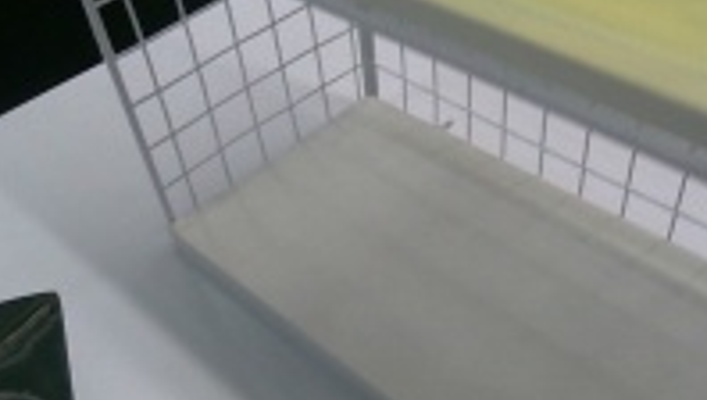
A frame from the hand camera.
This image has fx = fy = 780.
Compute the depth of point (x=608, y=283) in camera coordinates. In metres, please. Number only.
0.35
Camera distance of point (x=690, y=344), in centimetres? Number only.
32
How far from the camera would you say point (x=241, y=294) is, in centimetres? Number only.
38
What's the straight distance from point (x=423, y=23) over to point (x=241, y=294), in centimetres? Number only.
23
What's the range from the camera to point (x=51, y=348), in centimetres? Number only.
8
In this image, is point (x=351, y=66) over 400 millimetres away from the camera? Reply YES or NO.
YES
